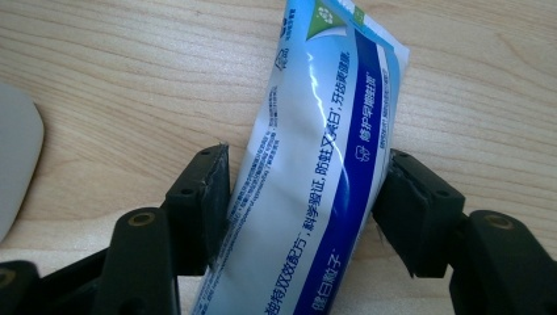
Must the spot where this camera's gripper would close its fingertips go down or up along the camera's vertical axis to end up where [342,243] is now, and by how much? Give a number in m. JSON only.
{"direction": "down", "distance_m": 0.017}

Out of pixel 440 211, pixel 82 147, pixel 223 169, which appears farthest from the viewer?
pixel 82 147

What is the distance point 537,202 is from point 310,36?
0.113 metres

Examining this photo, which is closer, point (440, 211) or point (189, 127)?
point (440, 211)

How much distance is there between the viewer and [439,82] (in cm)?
11.7

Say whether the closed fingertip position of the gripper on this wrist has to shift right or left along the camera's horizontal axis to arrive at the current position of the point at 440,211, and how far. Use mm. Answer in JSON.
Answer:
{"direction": "right", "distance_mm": 30}

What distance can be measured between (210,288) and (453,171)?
0.330ft

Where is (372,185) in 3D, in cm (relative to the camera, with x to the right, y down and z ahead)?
(2.4, 0.7, 7.2)

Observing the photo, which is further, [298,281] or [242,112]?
[242,112]

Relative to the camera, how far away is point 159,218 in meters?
0.065

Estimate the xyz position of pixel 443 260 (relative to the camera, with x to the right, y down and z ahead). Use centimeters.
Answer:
(4.2, 2.6, 7.2)

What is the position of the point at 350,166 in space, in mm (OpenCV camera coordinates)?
(19, 2, 77)

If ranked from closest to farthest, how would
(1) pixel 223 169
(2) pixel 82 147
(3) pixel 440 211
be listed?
(3) pixel 440 211
(1) pixel 223 169
(2) pixel 82 147

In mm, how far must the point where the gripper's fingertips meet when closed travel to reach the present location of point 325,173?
35

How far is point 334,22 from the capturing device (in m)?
0.077

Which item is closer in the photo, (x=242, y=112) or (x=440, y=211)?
(x=440, y=211)

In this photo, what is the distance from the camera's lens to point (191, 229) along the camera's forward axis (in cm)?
6.9

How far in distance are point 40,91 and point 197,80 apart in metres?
0.066

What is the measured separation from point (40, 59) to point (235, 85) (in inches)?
3.26

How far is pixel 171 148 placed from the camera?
115 millimetres

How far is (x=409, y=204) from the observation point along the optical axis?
7.5 centimetres

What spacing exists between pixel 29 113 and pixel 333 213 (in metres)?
0.117

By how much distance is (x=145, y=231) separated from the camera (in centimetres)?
6.1

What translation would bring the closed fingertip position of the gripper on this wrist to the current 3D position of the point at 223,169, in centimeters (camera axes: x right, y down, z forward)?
(-2.6, -0.3, -2.3)

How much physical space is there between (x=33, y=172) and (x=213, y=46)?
89mm

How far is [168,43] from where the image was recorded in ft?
0.389

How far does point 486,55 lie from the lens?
118 mm
